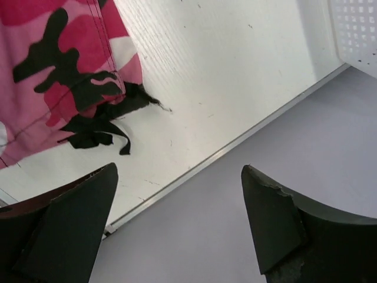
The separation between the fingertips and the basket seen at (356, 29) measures 28.8 centimetres.
